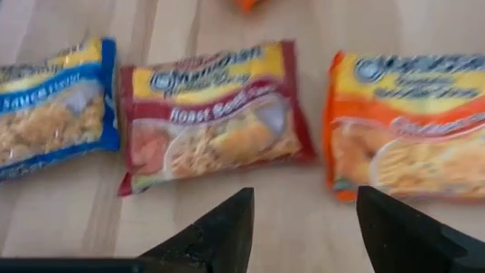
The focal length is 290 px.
To check whether a tray fits between them, you run a ruler from the orange packet seen at (x=429, y=138) toward the yellow-blue noodle packet seen at (x=51, y=119). Which way in the picture does it point, right or left?

left

If I widen the canvas only on the side where the orange packet seen at (x=429, y=138) lies relative to the gripper, do I extend the left or right edge?

right

